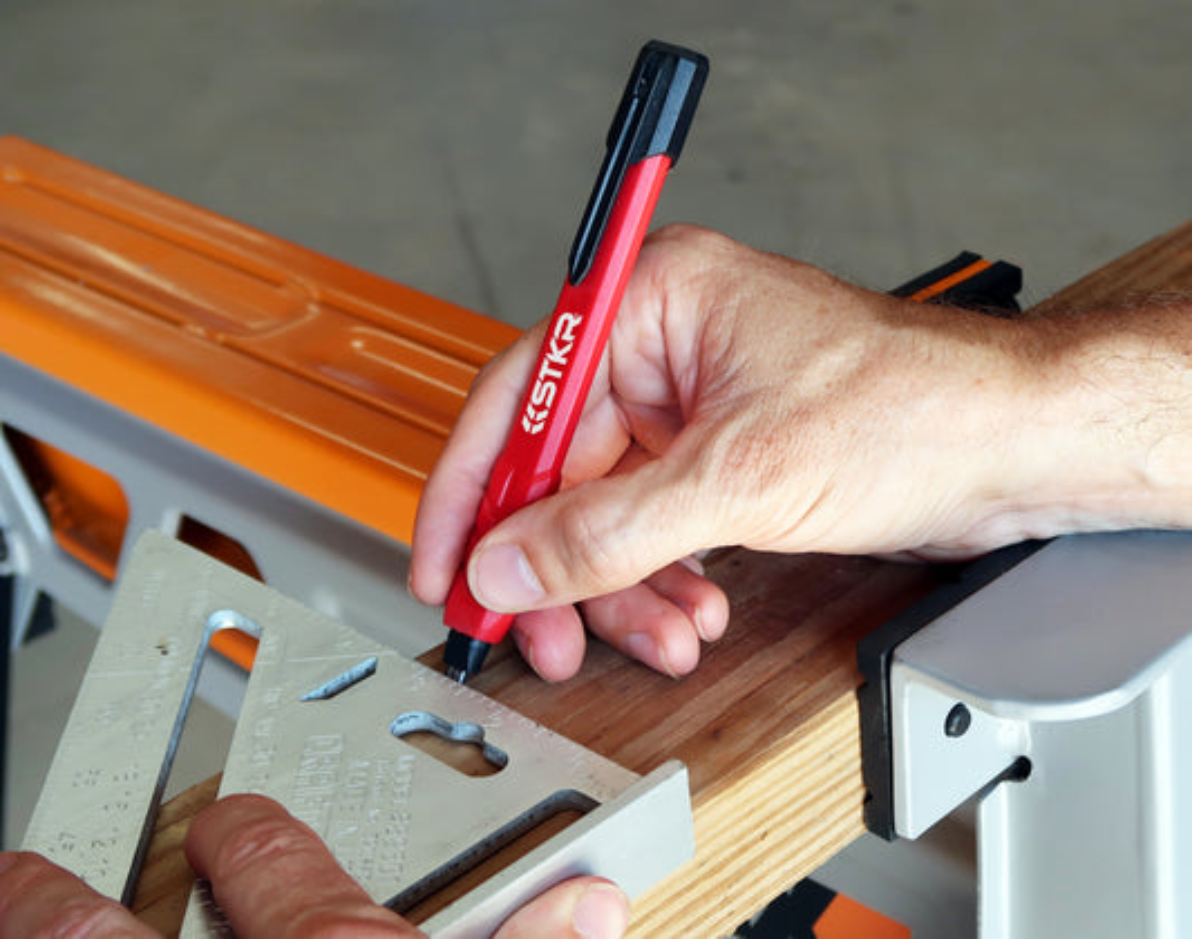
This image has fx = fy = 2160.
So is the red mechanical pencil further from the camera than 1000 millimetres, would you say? no
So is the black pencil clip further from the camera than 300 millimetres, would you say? yes
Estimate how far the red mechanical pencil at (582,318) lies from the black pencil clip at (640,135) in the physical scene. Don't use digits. forty-six millimetres
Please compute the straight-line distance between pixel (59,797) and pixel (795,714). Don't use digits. one hundred fifty-eight millimetres
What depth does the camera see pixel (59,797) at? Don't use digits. four hundred fifty-three millimetres
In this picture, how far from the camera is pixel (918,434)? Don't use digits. five hundred one millimetres
